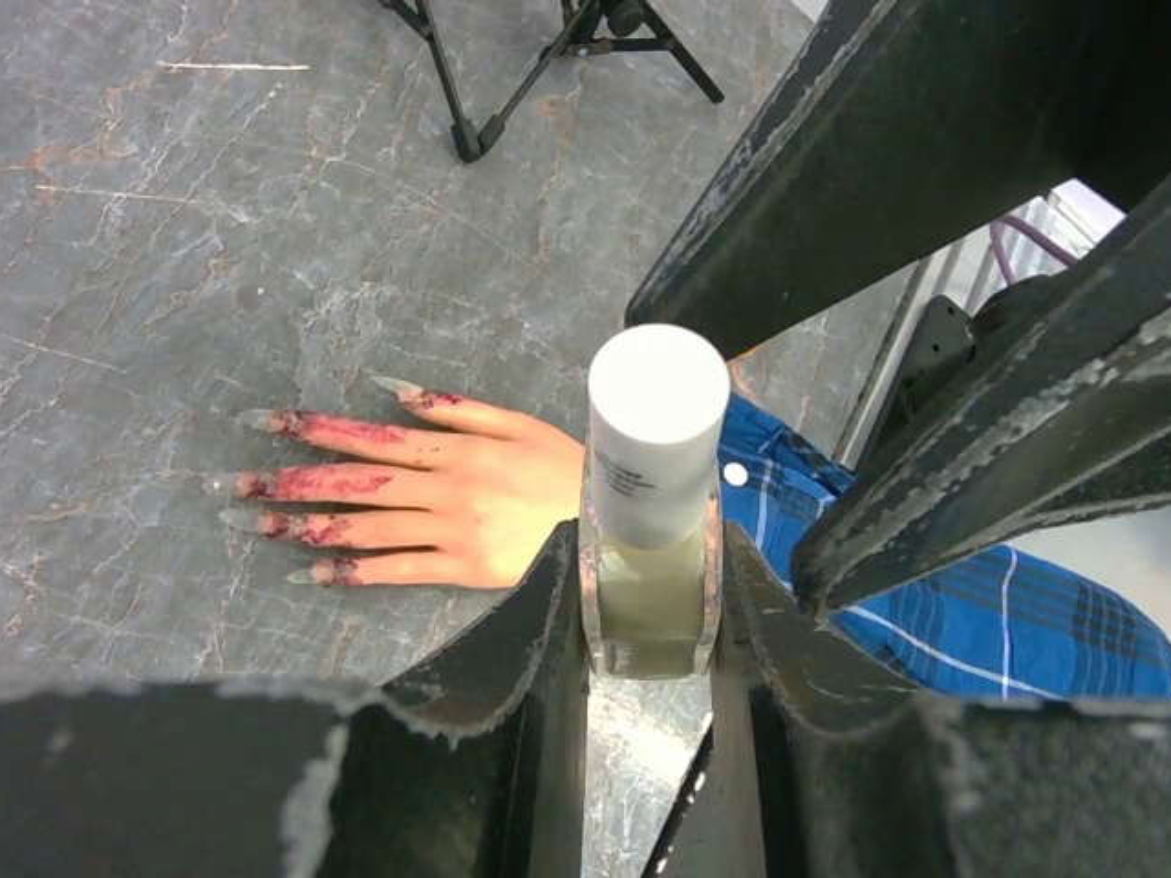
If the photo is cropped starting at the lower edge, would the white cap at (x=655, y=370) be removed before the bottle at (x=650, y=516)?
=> no
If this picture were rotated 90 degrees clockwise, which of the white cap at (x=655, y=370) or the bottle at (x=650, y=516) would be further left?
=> the bottle
